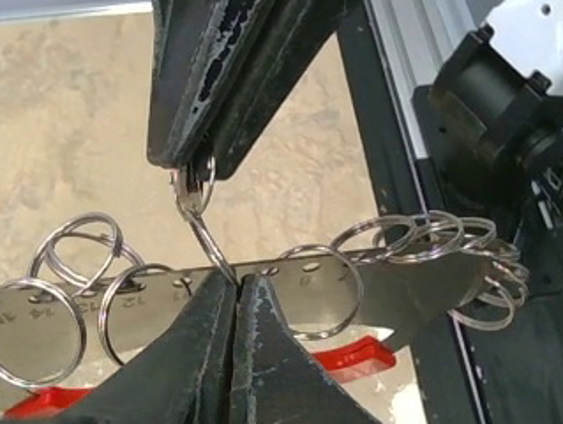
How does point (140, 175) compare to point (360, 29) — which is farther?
point (360, 29)

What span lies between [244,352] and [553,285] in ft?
1.456

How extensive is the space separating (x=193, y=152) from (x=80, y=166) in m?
0.453

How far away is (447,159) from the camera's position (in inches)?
21.15

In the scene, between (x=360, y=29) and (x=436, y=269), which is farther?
(x=360, y=29)

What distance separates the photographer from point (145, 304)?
0.149 meters

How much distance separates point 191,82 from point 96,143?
0.472 m

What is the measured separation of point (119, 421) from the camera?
7.4 cm

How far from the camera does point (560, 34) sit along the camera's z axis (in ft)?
1.253

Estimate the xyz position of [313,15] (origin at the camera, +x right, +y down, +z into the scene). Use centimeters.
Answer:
(0.5, -3.4, 11.7)

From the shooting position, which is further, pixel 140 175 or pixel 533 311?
pixel 140 175

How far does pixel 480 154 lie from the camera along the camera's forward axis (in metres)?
0.438

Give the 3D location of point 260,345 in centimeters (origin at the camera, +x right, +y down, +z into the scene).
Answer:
(-0.3, 1.9, 10.2)

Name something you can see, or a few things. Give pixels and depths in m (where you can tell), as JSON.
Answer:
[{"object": "keyring", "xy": [212, 248]}, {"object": "flat silvery numbered strip", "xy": [389, 295], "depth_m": 0.173}]

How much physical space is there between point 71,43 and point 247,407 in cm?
61.1

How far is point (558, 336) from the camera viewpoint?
48.1 centimetres

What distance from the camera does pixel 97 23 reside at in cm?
64.4

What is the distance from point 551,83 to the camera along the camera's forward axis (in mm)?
394
